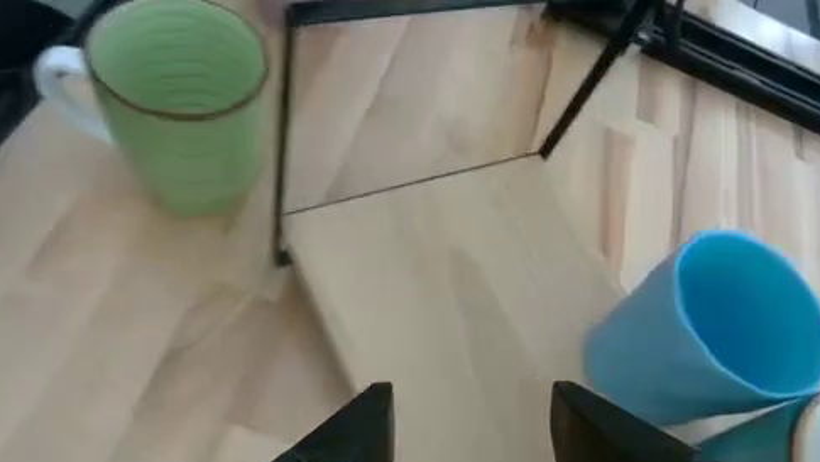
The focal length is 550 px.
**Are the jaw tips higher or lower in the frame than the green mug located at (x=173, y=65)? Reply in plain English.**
The jaw tips are lower in the frame.

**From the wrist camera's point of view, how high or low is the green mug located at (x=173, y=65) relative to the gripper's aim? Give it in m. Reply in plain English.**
To bring the jaws onto the green mug located at (x=173, y=65) vertically in the wrist view, the gripper should travel 0.076m up.

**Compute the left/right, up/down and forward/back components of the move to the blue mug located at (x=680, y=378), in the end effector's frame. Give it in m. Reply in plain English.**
The TCP reaches the blue mug located at (x=680, y=378) after a tool-frame translation of 0.113m right, 0.070m down and 0.142m forward.

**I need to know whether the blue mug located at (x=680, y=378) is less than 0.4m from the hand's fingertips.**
Yes.

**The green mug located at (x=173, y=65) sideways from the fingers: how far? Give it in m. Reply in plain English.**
Measured left/right from the fingertips, the green mug located at (x=173, y=65) sits 0.154m left.

